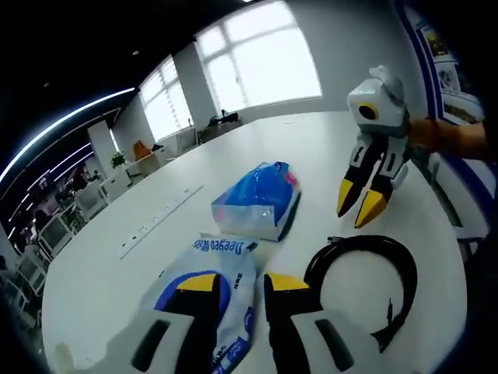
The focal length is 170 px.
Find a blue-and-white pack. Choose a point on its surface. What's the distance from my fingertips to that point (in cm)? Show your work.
Where the fingertips would meet: at (242, 262), depth ~ 12.4 cm
Blue-and-white pack: at (253, 209), depth ~ 20.8 cm
Ahead = object depth - fingertip depth = 20.8 - 12.4 = 8.4 cm
Right of the fingertips ~ 1.2 cm
Down from the fingertips ~ -3.6 cm
Total distance = sqrt(ahead**2 + right**2 + down**2) = sqrt(8.4**2 + 1.2**2 + (-3.6)**2) = 9.2 cm
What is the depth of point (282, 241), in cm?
20.9
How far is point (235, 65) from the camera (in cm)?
201.1
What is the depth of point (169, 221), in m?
0.331
